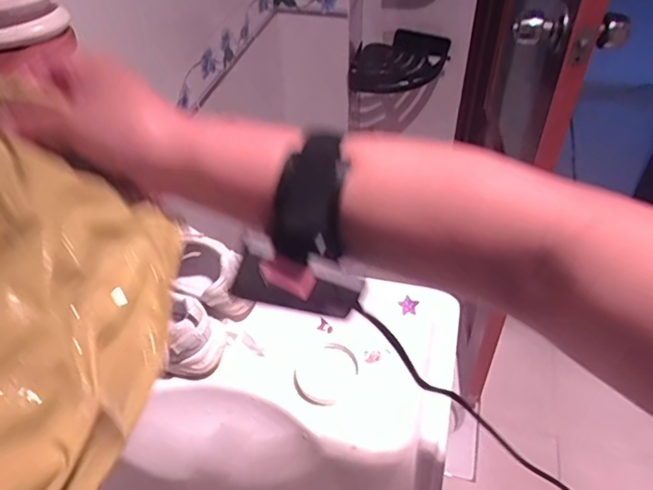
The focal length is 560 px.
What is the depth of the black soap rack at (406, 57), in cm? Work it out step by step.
Opposite edges: (352, 59), (449, 59)
Physical size ≈ 23.2 cm
Size in pixels = 449 - 352 = 97 px
Distance from the camera = focal length · physical size / size in pixels = 560 · 23.2 / 97 = 133.9 cm
